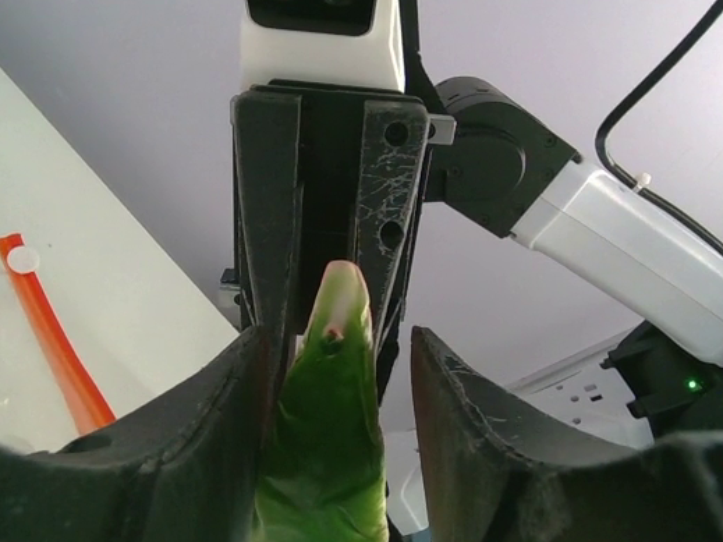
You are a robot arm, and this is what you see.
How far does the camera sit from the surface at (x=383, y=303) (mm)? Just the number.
171
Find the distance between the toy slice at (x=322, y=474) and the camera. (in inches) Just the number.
4.8
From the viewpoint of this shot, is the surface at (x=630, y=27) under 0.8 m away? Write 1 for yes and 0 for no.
1
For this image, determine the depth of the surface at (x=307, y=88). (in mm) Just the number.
179
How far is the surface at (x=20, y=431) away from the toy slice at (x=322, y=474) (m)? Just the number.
0.304
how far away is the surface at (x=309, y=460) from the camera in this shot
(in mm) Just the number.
123
